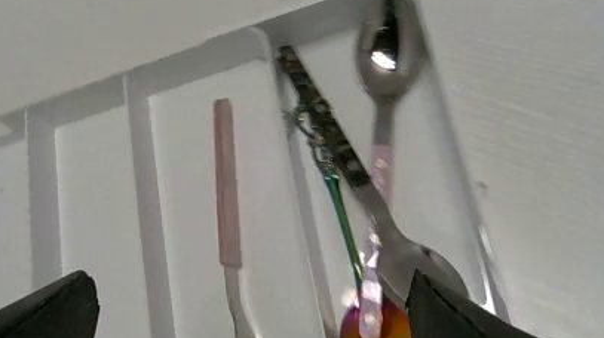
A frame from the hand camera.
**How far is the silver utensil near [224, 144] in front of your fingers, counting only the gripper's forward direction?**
Around 20.6 cm

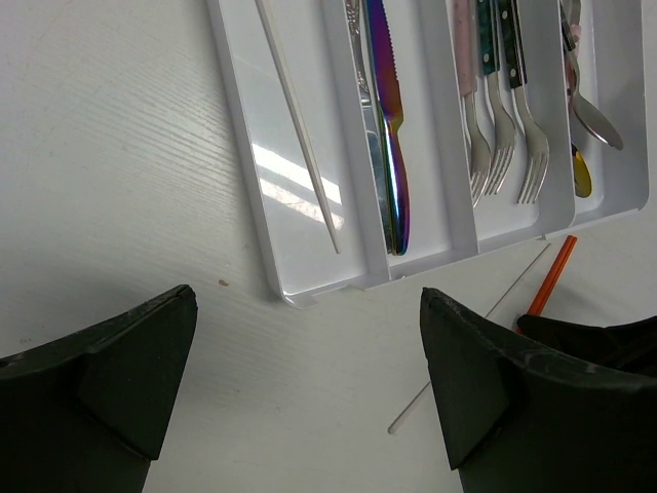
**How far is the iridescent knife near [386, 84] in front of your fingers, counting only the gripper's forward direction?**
Around 20.5 cm

